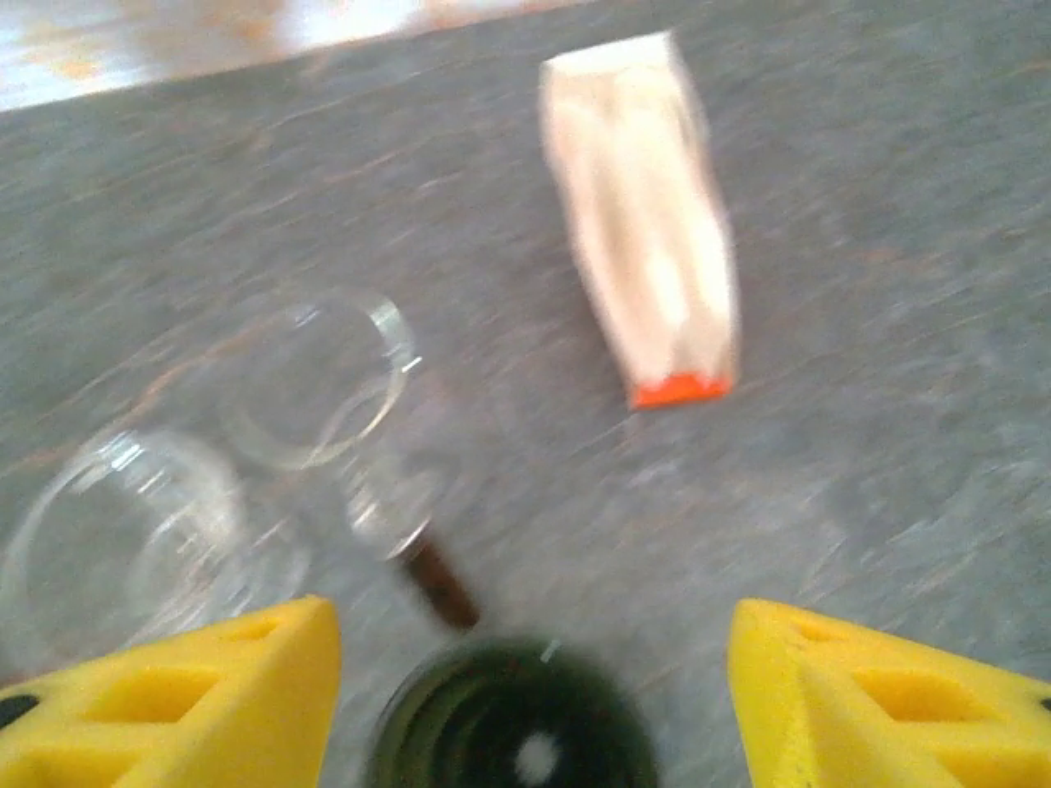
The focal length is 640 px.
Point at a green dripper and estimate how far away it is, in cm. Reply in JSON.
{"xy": [513, 729], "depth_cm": 29.0}
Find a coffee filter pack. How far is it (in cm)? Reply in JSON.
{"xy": [641, 215], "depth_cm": 28.3}
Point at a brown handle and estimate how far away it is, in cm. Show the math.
Pixel: (440, 581)
Edges: (422, 596), (455, 574)
Apparent size = sqrt((455 - 422)**2 + (596 - 574)**2) = 40 px
Actual size ~ 1.6 cm
Depth = focal length * actual size / apparent size = 640 * 1.6 / 40 = 25.6 cm
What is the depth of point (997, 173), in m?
0.383
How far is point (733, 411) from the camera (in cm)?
34.7
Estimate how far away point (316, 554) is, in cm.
34.4
